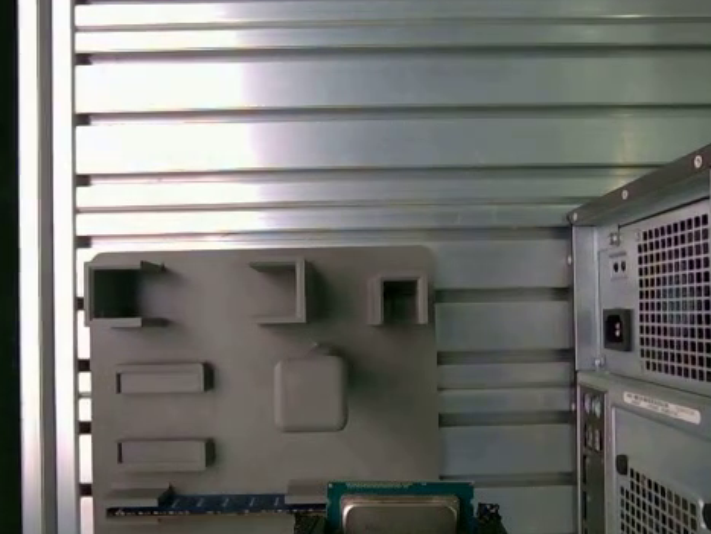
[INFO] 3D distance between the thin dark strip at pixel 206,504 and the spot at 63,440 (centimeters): 10.6
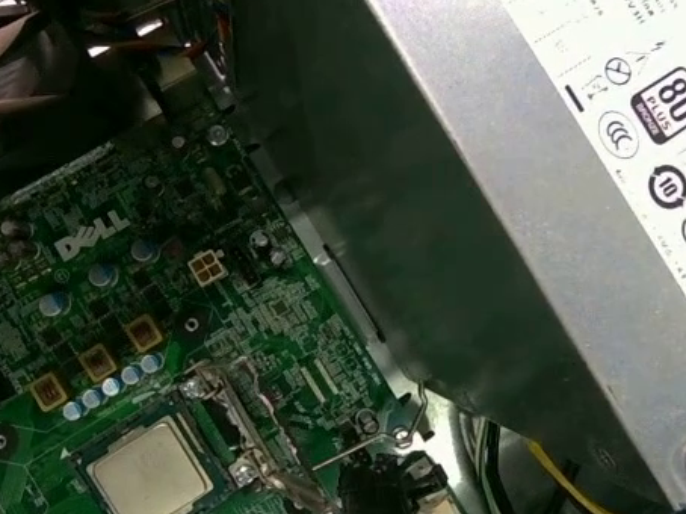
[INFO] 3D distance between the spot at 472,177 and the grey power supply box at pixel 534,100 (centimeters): 1.5
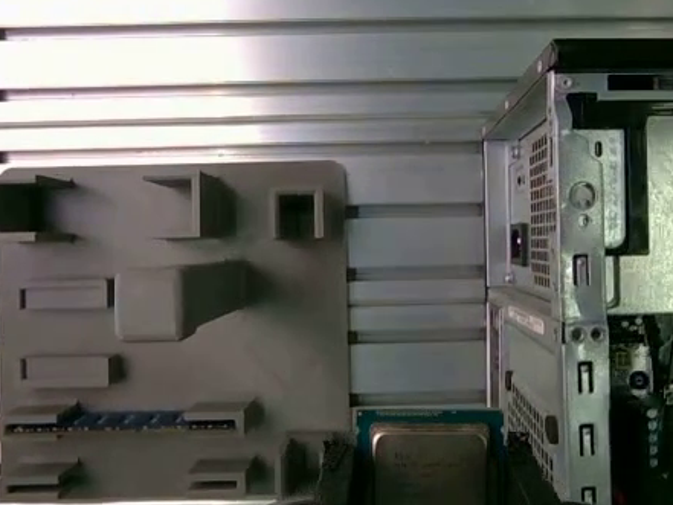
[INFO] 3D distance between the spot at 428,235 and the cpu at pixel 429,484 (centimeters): 24.8
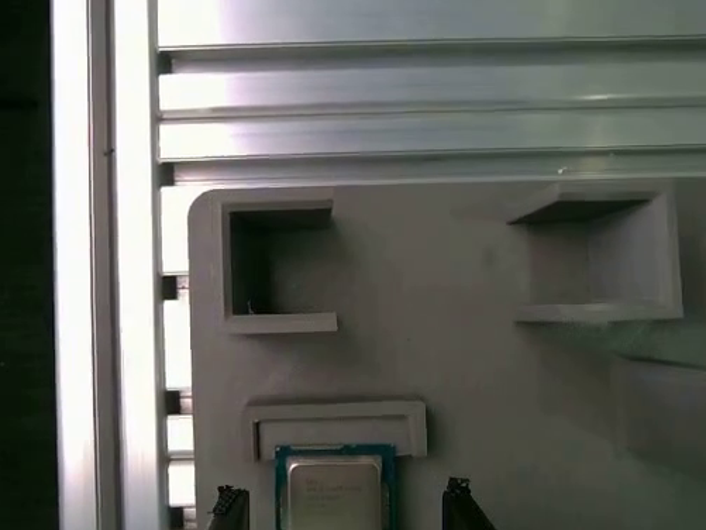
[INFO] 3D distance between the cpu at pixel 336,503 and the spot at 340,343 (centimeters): 5.1
